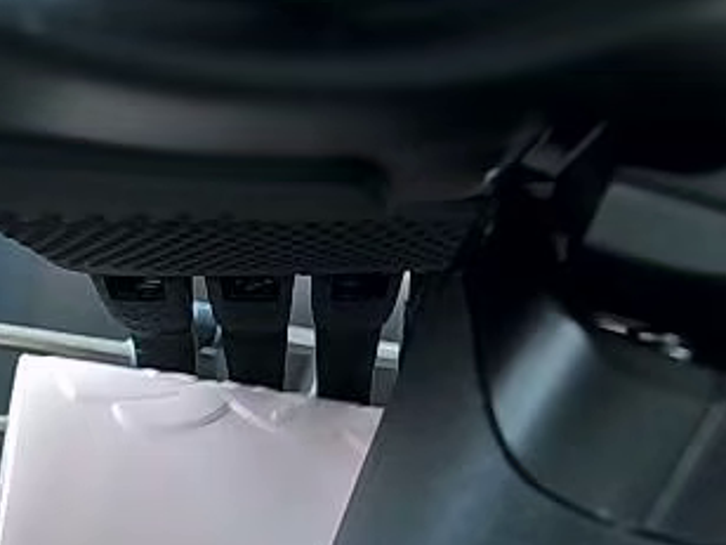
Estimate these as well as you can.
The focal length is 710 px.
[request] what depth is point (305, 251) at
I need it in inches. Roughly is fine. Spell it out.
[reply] Three inches
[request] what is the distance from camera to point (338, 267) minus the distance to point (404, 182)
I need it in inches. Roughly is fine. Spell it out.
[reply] One inch
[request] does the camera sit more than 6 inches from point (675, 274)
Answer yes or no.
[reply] No
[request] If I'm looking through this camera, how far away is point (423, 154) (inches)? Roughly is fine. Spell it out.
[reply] Two inches
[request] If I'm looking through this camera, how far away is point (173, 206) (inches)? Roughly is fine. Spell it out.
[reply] Three inches
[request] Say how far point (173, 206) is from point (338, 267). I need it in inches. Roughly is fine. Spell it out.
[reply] One inch
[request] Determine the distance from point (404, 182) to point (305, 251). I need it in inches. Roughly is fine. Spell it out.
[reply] One inch
